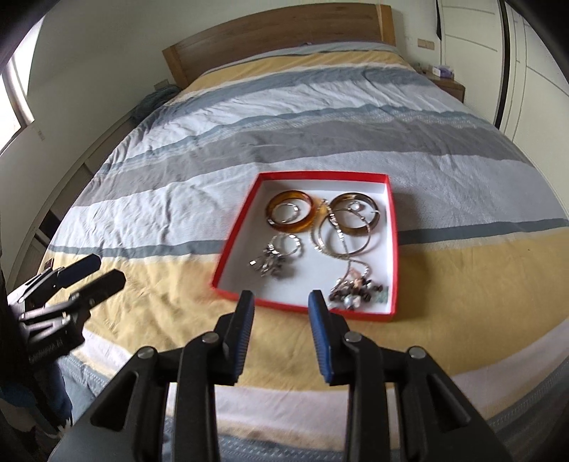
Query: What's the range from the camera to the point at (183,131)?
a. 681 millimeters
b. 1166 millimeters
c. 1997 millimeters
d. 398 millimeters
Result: a
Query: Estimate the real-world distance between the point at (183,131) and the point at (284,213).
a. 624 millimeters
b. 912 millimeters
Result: a
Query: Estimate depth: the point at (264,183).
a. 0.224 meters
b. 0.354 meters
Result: b
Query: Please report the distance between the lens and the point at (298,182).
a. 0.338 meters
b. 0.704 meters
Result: a
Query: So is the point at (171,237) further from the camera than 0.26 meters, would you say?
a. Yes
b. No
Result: a
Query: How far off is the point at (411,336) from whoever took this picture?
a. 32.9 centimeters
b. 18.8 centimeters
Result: b
